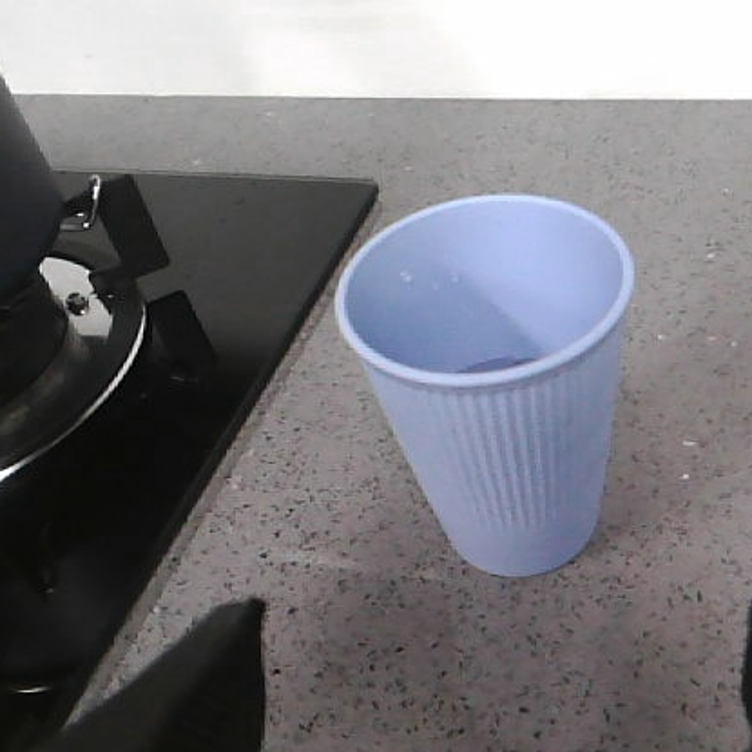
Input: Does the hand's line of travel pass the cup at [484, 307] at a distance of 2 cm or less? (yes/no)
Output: Yes.
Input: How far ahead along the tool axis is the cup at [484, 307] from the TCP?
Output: 0.178 m along the approach axis.
